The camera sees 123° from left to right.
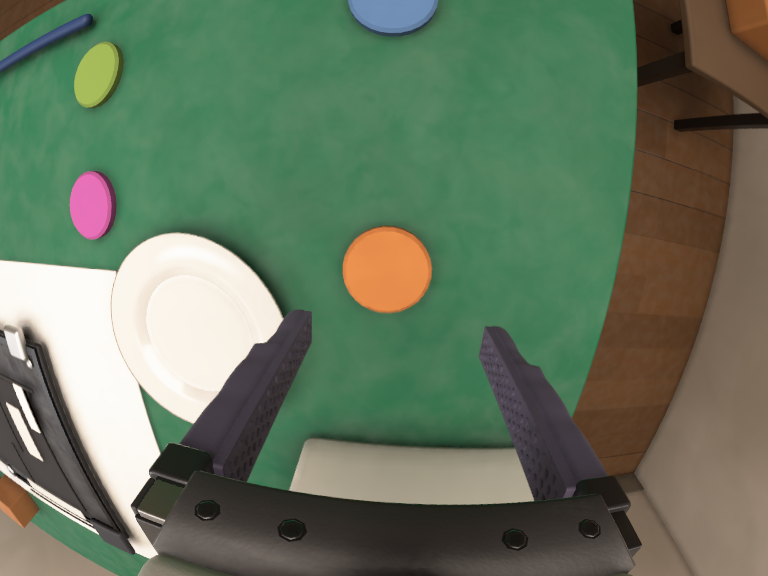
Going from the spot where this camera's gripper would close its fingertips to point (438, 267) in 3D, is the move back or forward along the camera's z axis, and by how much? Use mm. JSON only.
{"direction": "forward", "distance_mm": 126}

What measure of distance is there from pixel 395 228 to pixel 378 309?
6.8 cm

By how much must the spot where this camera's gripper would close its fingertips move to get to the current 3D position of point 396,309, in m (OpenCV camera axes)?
(0.004, -0.004, 0.127)

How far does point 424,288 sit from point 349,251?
0.07 metres

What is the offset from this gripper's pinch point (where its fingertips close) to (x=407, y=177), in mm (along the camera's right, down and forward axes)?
(12, -109, 105)

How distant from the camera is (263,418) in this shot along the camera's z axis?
0.321 ft

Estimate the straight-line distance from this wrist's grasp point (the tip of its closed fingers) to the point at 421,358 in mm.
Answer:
160

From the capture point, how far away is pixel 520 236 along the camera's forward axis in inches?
11.11

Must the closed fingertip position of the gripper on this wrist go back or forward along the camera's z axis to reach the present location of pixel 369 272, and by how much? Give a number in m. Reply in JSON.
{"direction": "forward", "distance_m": 0.118}

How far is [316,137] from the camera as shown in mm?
264

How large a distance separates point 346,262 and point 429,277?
2.66 inches

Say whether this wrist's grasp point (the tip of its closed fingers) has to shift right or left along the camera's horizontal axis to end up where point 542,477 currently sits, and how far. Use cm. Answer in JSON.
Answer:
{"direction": "right", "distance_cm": 3.7}

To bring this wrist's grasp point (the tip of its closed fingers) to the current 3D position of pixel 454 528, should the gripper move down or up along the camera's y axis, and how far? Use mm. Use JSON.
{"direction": "down", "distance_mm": 18}

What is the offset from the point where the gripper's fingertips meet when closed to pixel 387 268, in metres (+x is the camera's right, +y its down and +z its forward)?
(-0.004, -0.038, 0.117)

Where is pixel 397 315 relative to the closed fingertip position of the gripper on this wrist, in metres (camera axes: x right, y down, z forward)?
(0.005, 0.002, 0.141)

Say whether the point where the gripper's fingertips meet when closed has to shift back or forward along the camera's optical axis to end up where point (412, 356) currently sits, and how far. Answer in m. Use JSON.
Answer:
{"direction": "forward", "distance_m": 0.152}

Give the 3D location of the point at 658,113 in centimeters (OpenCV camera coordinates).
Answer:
(92.6, -58.8, 85.5)

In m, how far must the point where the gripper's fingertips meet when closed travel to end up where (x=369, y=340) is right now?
0.15

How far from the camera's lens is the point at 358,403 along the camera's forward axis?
337 mm

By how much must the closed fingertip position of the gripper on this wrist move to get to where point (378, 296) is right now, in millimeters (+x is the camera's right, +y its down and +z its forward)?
(-11, -15, 124)
